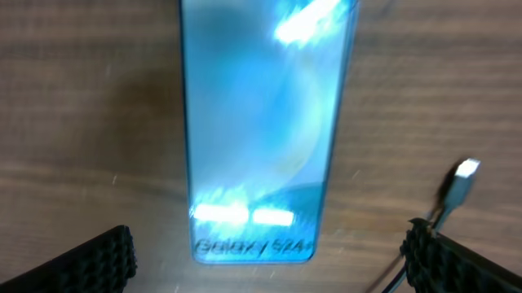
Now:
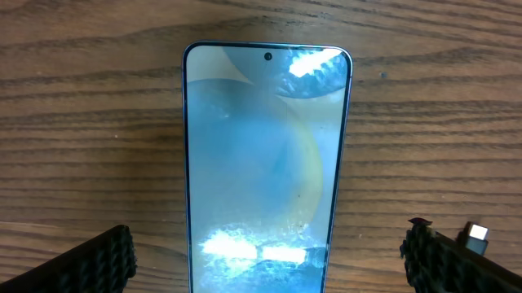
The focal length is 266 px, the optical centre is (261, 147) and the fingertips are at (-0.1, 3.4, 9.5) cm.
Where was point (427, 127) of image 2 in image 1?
[428, 63]
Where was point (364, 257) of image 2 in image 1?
[359, 195]
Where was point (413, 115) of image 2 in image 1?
[415, 49]
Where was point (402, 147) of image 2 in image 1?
[401, 84]
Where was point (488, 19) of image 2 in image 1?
out of view
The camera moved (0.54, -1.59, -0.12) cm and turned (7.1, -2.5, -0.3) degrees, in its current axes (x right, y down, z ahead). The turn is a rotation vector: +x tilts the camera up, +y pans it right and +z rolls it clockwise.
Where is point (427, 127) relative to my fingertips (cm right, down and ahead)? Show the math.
Match in image 1: (428, 63)
Lens distortion: small
Without the rotation = (428, 63) rotated by (-7.1, 2.5, 0.3) degrees = (439, 97)
Disparity in y = 97 - 127 = -30 px
Pixels from centre = 97 - 147 = -50 px
Depth = (focal length · move down - pixels from centre · move ahead) / disparity = (266 · (-1.59) - (-50) · (-0.12)) / (-30) = (-422.94 - 6) / (-30) = -428.94 / (-30) = 14.3 cm
Right of the camera = (x - centre x) · depth / focal length = (427 - 261) · 14.3 / 266 = 8.9 cm
Down from the camera = (y - centre y) · depth / focal length = (127 - 147) · 14.3 / 266 = -1.1 cm
Offset = (right, down, depth) - fingertips = (8.9, -1.1, 14.3) - (-0.1, 3.4, 9.5) = (9.0, -4.5, 4.8) cm
Between the fingers? no
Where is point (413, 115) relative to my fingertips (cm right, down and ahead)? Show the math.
Match in image 1: (415, 49)
Lens distortion: small
Without the rotation = (415, 49) rotated by (-7.1, 2.5, 0.3) degrees = (425, 84)
Disparity in y = 84 - 115 = -31 px
Pixels from centre = 84 - 147 = -63 px
Depth = (focal length · move down - pixels from centre · move ahead) / disparity = (266 · (-1.59) - (-63) · (-0.12)) / (-31) = (-422.94 - 7.56) / (-31) = -430.5 / (-31) = 13.9 cm
Right of the camera = (x - centre x) · depth / focal length = (413 - 261) · 13.9 / 266 = 7.9 cm
Down from the camera = (y - centre y) · depth / focal length = (115 - 147) · 13.9 / 266 = -1.7 cm
Offset = (right, down, depth) - fingertips = (7.9, -1.7, 13.9) - (-0.1, 3.4, 9.5) = (8.0, -5.1, 4.4) cm
Between the fingers? no
